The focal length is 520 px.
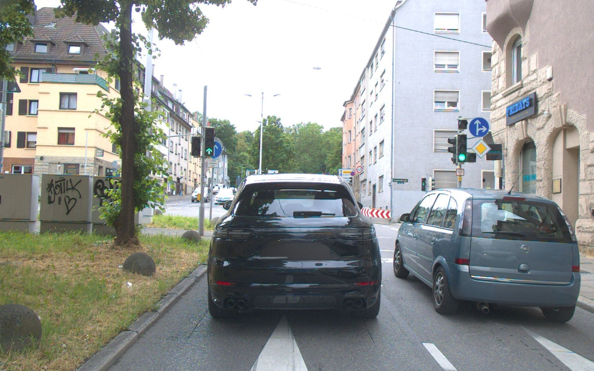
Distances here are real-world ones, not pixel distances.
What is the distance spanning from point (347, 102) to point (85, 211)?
55285 mm

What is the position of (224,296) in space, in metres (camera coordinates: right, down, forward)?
(-0.73, 1.06, 5.20)

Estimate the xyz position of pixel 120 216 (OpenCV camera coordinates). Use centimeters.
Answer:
(-337, 57, 990)

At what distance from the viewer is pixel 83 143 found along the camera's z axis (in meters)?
46.4

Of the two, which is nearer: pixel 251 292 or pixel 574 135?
pixel 251 292

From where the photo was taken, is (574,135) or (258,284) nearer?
(258,284)

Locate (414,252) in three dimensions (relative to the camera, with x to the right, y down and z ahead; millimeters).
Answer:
(1871, 1021, 8228)

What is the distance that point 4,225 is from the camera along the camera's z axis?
1223 centimetres

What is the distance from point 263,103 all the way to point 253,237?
4262cm

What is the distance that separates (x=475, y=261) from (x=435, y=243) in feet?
3.34

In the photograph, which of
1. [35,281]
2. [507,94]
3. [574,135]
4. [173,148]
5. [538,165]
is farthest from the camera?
[173,148]

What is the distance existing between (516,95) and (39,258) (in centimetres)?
1401

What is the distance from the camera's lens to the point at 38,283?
6.35 m

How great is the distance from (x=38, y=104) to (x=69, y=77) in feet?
19.8

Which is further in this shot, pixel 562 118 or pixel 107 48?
pixel 562 118

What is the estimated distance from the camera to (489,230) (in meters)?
6.25

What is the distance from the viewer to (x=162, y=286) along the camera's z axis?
6897 mm

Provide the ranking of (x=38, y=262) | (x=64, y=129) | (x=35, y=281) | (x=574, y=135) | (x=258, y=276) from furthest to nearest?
(x=64, y=129)
(x=574, y=135)
(x=38, y=262)
(x=35, y=281)
(x=258, y=276)

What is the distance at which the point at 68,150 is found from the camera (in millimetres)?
46259

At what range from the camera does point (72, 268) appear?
777 cm

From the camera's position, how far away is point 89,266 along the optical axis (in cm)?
805

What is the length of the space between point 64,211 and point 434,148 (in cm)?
2850

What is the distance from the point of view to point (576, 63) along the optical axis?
41.9 ft
